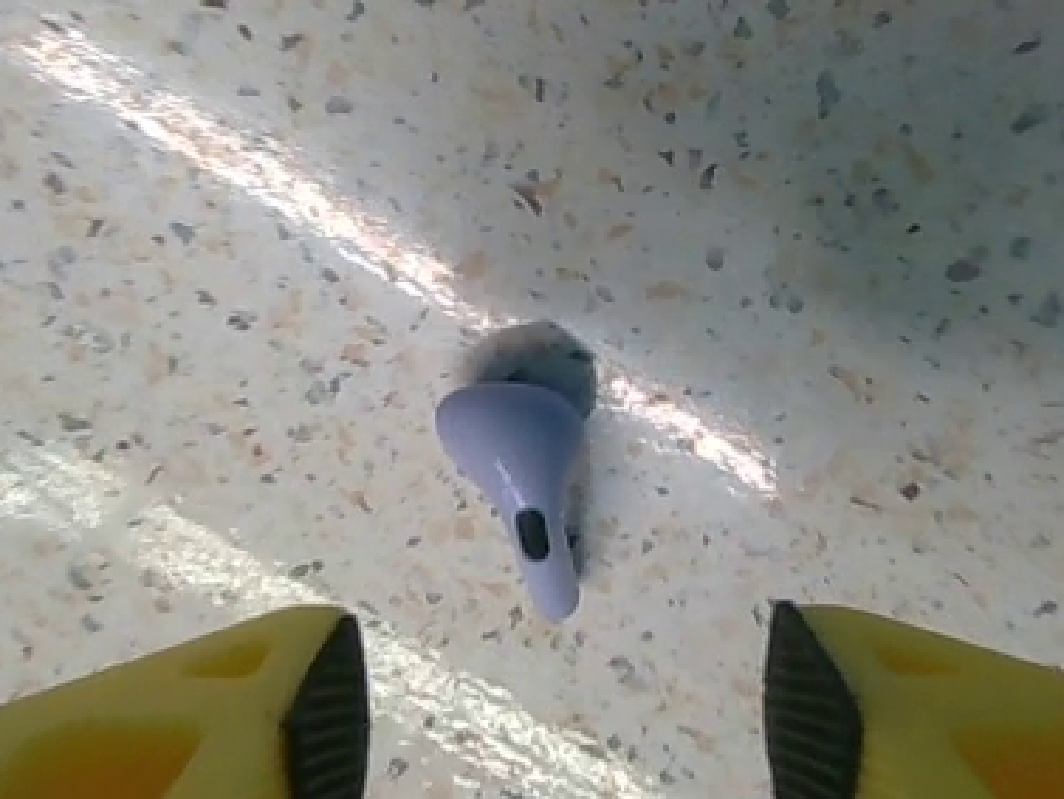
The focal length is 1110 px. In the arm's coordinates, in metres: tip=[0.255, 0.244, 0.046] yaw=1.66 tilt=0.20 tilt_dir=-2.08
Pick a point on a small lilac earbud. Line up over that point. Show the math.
Small lilac earbud: pixel (509, 436)
Going straight down, the gripper lands at: (616, 437)
Error right in the image: about -0.011 m
Error up in the image: about 0.005 m
Image right, in the arm's axes = (cos(yaw), sin(yaw)) = (cos(1.66), sin(1.66)) = (-0.089, 0.996)
Image up, in the arm's axes = (-sin(yaw), cos(yaw)) = (-0.996, -0.089)
Move = error right * image right + error up * image up = -0.011 * (-0.089, 0.996) + 0.005 * (-0.996, -0.089) = (-0.004, -0.011) m
Goal = tip + move = (0.255, 0.244) + (-0.004, -0.011) = (0.251, 0.233) m
Distance to move = sqrt((-0.004)^2 + (-0.011)^2) = 0.012 m
Lined up already (within 0.02 m)? 0.012 < 0.02, so yes
